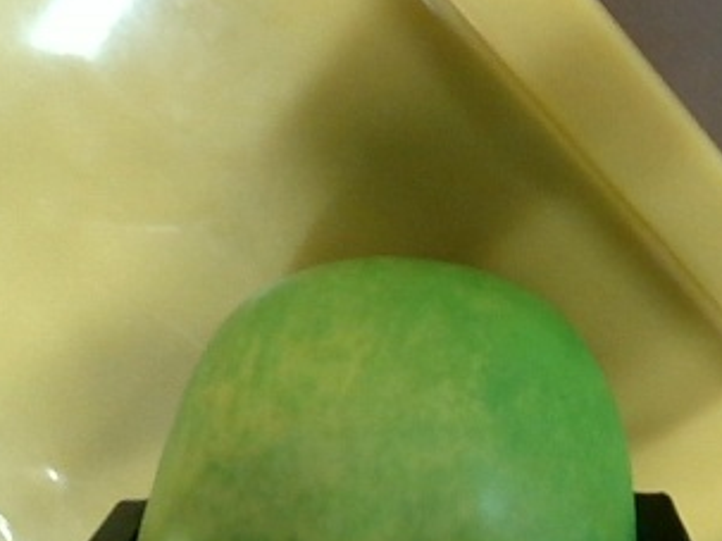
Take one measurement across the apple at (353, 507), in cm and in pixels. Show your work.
Real size ≈ 6.6 cm
Opposite edges: (148, 507), (632, 507)
Apparent size = 632 - 148 = 484 px
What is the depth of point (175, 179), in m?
0.165
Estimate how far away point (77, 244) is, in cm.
17.4
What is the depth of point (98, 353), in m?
0.189
